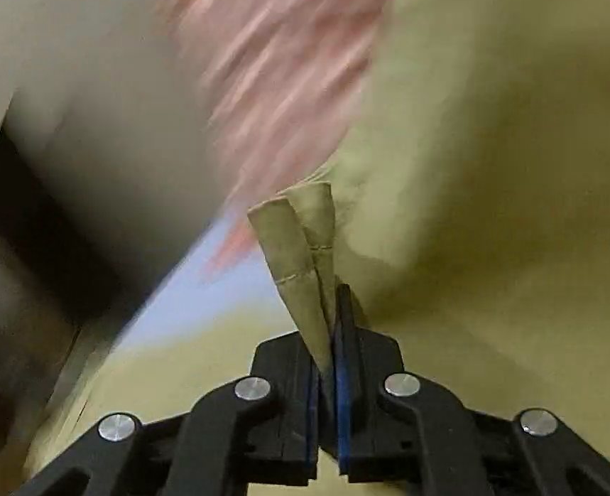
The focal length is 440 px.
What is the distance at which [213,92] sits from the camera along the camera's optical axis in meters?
0.616

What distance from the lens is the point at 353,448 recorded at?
72 millimetres

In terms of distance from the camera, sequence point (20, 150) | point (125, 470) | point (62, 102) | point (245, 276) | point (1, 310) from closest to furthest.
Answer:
point (125, 470), point (245, 276), point (62, 102), point (20, 150), point (1, 310)

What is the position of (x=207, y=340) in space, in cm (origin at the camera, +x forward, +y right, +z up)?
(44.4, -10.2, -9.8)

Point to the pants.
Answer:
[574, 183]

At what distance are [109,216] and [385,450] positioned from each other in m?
1.221

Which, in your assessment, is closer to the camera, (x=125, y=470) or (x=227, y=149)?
(x=125, y=470)

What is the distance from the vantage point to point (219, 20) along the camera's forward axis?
55.7cm

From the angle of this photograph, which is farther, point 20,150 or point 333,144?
point 20,150

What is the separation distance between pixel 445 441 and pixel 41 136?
1.270 metres

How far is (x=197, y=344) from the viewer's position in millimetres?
455

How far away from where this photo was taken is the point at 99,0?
0.688m

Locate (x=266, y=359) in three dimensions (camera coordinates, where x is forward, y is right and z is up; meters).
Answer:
(0.097, -0.009, -0.026)

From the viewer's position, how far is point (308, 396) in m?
0.085

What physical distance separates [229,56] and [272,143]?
0.508 ft

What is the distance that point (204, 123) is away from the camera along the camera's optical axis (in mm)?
816

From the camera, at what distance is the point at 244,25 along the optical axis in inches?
20.88

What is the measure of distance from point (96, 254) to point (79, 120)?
0.490 metres
